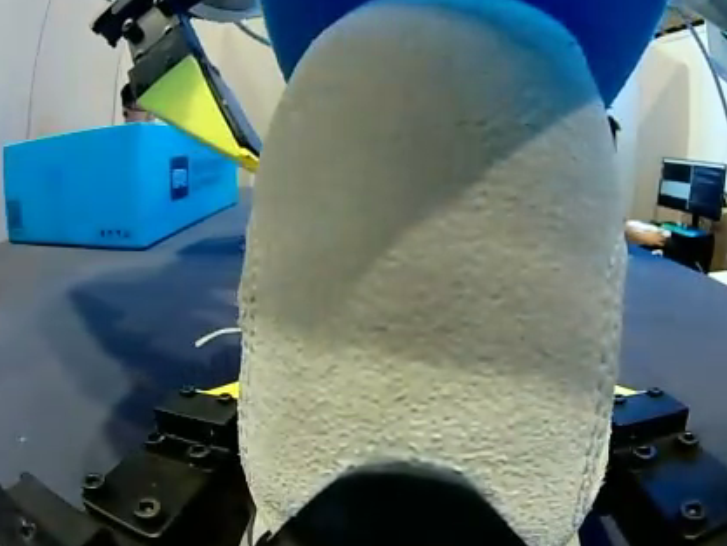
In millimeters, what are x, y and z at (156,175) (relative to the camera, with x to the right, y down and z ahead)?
(-252, -106, 380)

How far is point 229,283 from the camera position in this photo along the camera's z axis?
29.4cm

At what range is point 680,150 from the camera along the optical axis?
1948 mm

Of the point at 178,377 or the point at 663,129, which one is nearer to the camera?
the point at 178,377

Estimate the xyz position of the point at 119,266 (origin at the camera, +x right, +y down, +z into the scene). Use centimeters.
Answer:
(-24.9, 0.1, 31.5)

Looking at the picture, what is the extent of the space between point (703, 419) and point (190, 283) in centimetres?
35.5

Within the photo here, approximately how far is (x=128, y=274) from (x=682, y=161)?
2.769 metres

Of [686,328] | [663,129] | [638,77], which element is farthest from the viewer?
[663,129]

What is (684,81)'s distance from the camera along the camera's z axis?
1771mm

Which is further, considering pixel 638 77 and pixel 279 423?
pixel 638 77

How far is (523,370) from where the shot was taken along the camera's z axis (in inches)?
1.72

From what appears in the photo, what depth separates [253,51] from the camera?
2214 mm

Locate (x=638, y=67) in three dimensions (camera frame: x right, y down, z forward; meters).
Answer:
(1.866, -1.403, 1.715)

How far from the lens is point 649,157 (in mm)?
1930

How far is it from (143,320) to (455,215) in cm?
24.1

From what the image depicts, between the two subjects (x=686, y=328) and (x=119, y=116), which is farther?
(x=119, y=116)

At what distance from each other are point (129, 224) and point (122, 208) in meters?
0.020

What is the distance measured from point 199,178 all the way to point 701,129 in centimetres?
329.8

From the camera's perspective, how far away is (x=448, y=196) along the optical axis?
0.044m

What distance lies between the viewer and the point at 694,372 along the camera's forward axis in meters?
0.142

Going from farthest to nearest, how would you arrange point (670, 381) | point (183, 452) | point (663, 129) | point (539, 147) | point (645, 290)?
point (663, 129) > point (645, 290) > point (670, 381) > point (183, 452) > point (539, 147)

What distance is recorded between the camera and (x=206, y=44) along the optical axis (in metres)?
2.174

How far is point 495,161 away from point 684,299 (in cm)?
33.2
